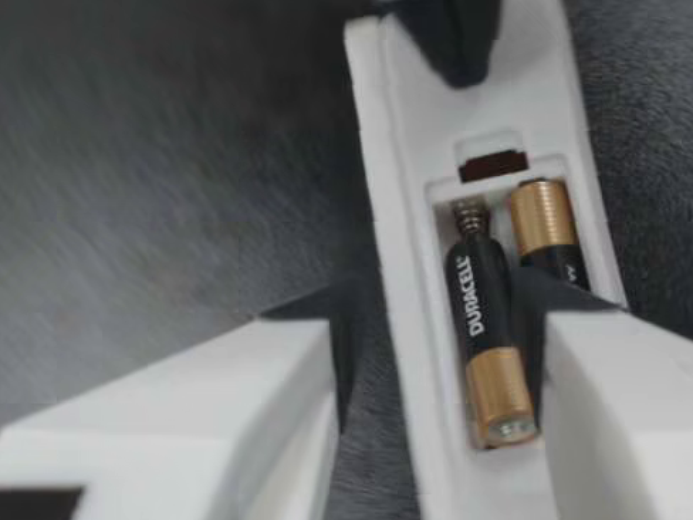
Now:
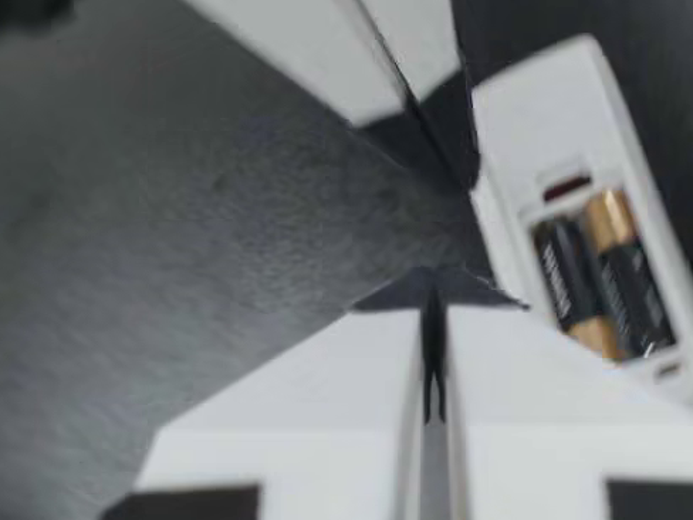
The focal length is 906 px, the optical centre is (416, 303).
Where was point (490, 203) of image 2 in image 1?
[388, 169]
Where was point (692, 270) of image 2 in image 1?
[625, 297]
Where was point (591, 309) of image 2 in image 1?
[506, 335]
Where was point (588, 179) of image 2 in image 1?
[521, 161]
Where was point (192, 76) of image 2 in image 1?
out of view
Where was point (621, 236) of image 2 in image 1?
[556, 239]
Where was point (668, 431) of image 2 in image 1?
on the gripper
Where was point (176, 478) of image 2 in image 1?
on the gripper
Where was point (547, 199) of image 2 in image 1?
[464, 178]
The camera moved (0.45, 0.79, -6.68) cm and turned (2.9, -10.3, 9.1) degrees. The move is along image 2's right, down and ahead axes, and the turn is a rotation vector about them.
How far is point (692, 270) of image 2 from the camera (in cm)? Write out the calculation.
Match in image 1: (625, 297)
Lens distortion: small
Without the rotation = (625, 297) rotated by (-2.9, 10.3, -9.1) degrees = (805, 295)
Parallax in x = 805 − 692 = 113 px
Pixels from centre = 805 − 416 = 389 px
Depth = (focal length × move right − pixels from centre × move ahead) ÷ parallax = (906 × 0.45 − 389 × (-6.68)) ÷ 113 = (407.7 − (-2598.52)) ÷ 113 = 3006.22 ÷ 113 = 26.6 cm
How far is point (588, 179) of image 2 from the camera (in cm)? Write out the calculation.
Match in image 1: (521, 161)
Lens distortion: small
Without the rotation = (521, 161) rotated by (-2.9, 10.3, -9.1) degrees = (668, 175)
Parallax in x = 668 − 588 = 80 px
Pixels from centre = 668 − 416 = 252 px
Depth = (focal length × move right − pixels from centre × move ahead) ÷ parallax = (906 × 0.45 − 252 × (-6.68)) ÷ 80 = (407.7 − (-1683.36)) ÷ 80 = 2091.06 ÷ 80 = 26.1 cm
